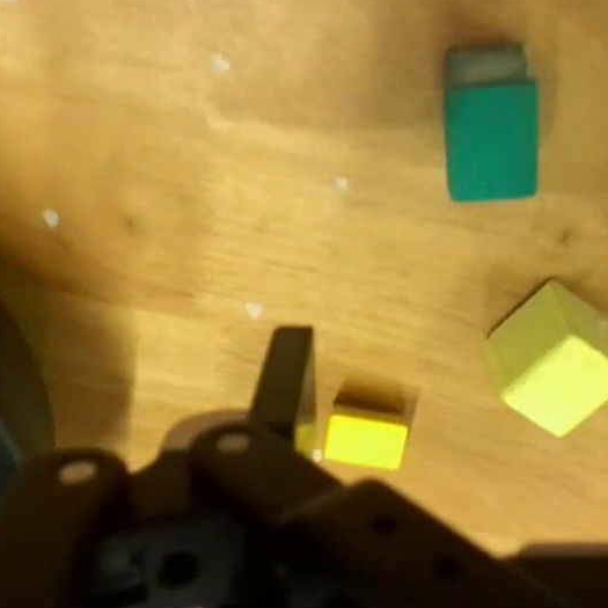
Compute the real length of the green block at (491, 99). Around 43 mm long.
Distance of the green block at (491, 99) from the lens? The depth is 220 mm.
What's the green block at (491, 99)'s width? I'd put it at 24 mm.
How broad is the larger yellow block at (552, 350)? Just about 45 mm.
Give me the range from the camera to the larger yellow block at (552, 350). Estimated at 264 mm.
